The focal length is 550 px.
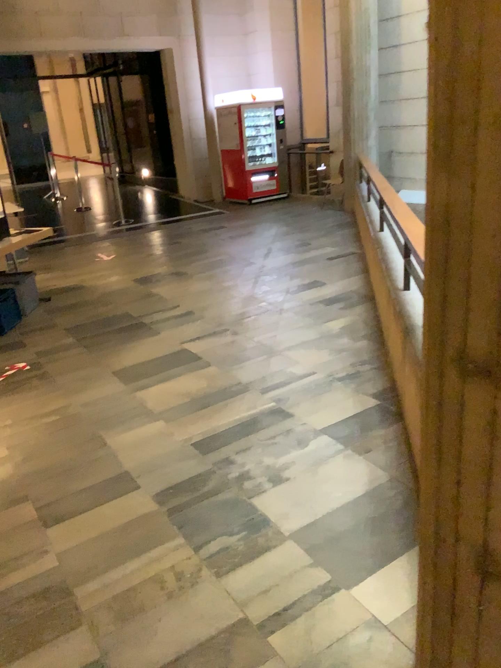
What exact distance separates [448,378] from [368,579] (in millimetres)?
1199

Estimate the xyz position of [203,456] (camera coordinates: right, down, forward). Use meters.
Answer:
(-0.23, 0.65, 2.79)

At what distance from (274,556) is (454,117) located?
172 cm

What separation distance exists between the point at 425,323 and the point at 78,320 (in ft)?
14.0

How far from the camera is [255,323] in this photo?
4492mm

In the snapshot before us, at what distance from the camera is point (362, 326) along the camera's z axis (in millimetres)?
4242

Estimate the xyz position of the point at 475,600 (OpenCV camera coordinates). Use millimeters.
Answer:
(469, 569, 1154)

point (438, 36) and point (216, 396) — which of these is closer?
point (438, 36)

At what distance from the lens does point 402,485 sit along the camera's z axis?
2430 mm

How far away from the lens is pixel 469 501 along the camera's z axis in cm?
109

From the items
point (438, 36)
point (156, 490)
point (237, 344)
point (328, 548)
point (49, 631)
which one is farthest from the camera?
point (237, 344)

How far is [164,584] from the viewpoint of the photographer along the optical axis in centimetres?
202

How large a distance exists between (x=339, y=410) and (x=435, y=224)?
220 cm

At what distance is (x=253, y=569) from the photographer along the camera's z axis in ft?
6.75

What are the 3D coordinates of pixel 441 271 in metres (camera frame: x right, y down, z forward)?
(0.35, -0.10, 1.02)

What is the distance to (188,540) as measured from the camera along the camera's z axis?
7.33ft

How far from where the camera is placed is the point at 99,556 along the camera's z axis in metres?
2.19

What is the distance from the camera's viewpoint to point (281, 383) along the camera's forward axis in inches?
137

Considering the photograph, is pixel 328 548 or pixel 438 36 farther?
pixel 328 548

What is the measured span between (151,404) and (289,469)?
43.5 inches

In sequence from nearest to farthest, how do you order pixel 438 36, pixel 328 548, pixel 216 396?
pixel 438 36
pixel 328 548
pixel 216 396

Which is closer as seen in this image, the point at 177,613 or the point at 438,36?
the point at 438,36

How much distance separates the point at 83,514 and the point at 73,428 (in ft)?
2.71
